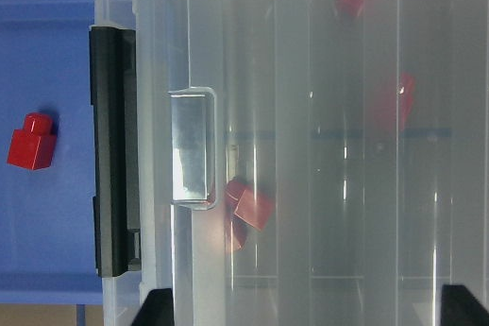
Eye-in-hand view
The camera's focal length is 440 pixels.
Input: lateral offset of the red block at (32, 145) from the end effector's fingertips.
a: 261 mm to the right
b: 261 mm to the left
Output: b
Input: how much further does the gripper need to advance to be level with the red block at (32, 145)
a: 293 mm
b: 621 mm
Output: a
Input: In the gripper's own frame, where vertically is the red block at (32, 145) compared with the gripper's line of pointing?
Output: 17 mm up
